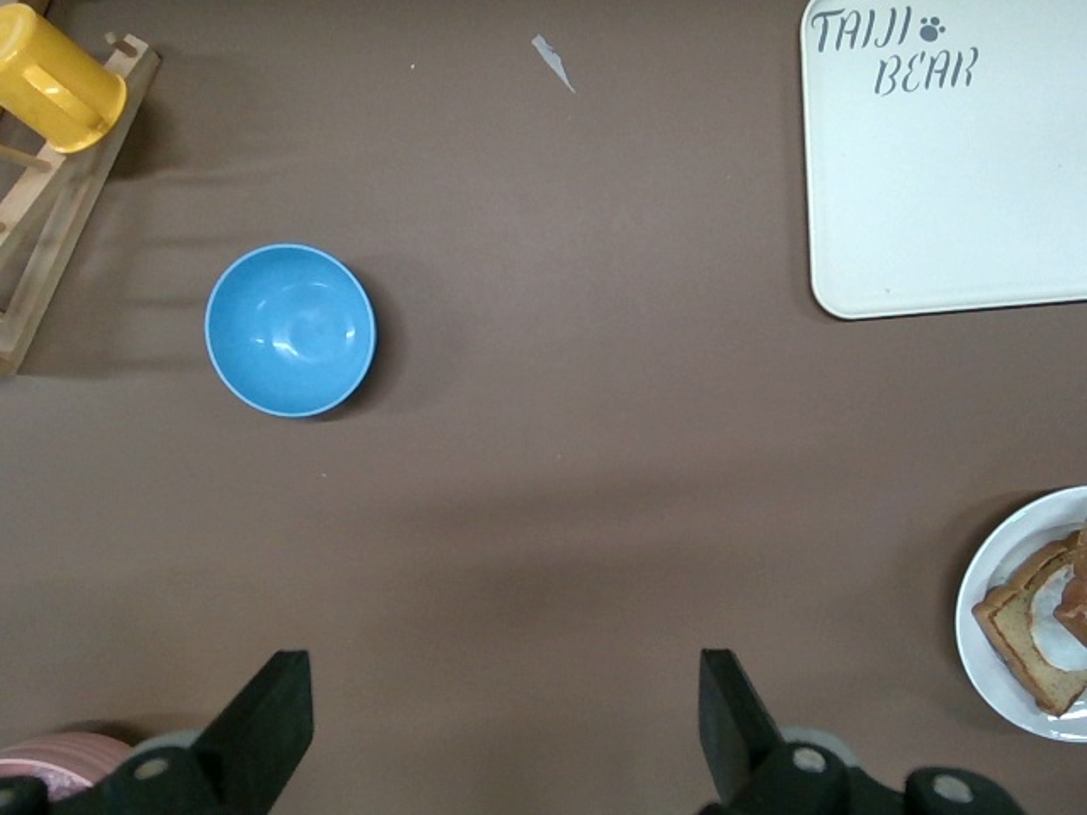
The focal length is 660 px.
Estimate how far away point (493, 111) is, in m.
0.54
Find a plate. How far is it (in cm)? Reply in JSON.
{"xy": [1055, 517], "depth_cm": 54.8}
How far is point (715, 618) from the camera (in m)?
0.58
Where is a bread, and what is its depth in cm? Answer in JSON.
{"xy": [1006, 618], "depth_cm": 53.7}
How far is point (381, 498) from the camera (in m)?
0.57
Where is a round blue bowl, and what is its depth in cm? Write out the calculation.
Location: (289, 323)
Edges: (228, 268), (351, 391)
Apparent size = √((351 − 228)² + (391 − 268)²) = 174 px
Real size ≈ 13.1 cm
Distance from the camera = focal length × real size ÷ apparent size = 660 × 13.1 ÷ 174 = 49.7 cm
